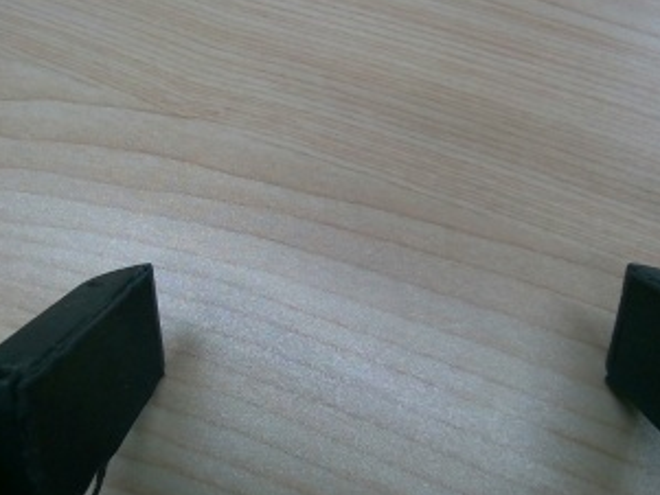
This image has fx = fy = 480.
Estimate the distance from the camera to pixel 470,436.
A. 90 mm B. 57 mm

A. 90 mm

Between pixel 240,22 and pixel 406,432, what's closest to the camera?
A. pixel 406,432 B. pixel 240,22

A. pixel 406,432

Tell me how far into the scene pixel 507,160 sits, measured from the camera.
A. 245 mm B. 120 mm

B. 120 mm

How far apart, point to point, are pixel 406,432 and pixel 299,171?
A. 66 mm B. 32 mm C. 287 mm D. 138 mm

A. 66 mm

Checking: how far is pixel 220,62 from my camera right now?
A. 91 mm B. 60 mm C. 210 mm D. 139 mm

D. 139 mm

what depth is pixel 299,171 at
A. 120 mm B. 252 mm

A. 120 mm

How far back from the lens is pixel 167,158?
A. 123 mm B. 59 mm C. 256 mm D. 532 mm

A. 123 mm

If I drew a straight line from pixel 240,22 to pixel 507,160, how long would it be?
A. 142 mm B. 90 mm C. 57 mm

B. 90 mm

